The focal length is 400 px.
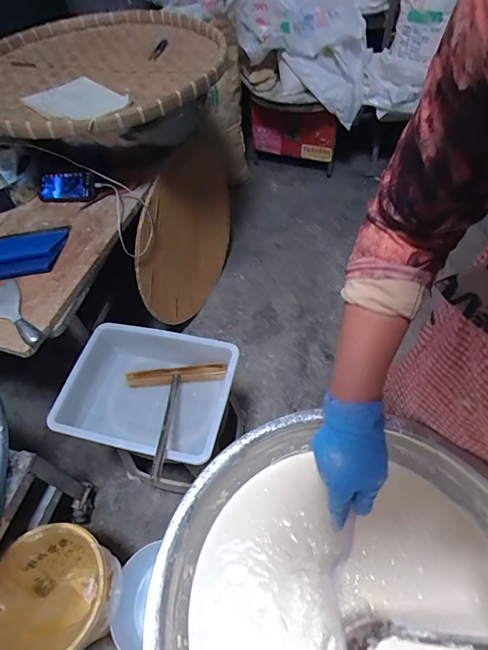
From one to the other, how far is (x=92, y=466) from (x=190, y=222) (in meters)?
0.828

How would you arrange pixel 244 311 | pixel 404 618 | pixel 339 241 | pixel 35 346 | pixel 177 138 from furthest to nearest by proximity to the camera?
pixel 339 241 > pixel 244 311 > pixel 177 138 > pixel 35 346 > pixel 404 618

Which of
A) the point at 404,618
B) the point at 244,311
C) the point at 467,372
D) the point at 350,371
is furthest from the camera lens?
the point at 244,311

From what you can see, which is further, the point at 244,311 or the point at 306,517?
the point at 244,311

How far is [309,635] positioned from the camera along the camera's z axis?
0.572 metres

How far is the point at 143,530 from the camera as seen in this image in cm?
109.7

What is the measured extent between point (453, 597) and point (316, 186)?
64.37 inches

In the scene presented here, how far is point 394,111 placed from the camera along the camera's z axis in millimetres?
1537

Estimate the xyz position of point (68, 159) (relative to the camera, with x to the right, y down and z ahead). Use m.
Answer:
(-0.466, -0.440, 1.054)

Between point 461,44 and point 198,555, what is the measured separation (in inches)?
27.46

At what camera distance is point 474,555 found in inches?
24.34

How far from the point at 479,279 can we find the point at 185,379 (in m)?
0.817

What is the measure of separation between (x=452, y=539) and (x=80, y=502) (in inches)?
35.71

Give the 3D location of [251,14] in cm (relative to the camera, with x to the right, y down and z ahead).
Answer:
(2.7, -113.0, 144.7)

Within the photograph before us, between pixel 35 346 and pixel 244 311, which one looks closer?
pixel 35 346

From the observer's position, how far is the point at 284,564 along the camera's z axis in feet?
2.050

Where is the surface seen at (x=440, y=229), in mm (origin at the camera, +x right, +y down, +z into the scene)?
(175, -85, 354)

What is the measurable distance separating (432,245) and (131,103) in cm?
87.9

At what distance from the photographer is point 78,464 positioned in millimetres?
1229

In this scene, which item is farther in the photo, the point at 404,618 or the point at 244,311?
the point at 244,311

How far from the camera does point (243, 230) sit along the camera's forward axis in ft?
5.648

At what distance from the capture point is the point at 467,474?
2.030 ft

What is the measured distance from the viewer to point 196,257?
1407 mm
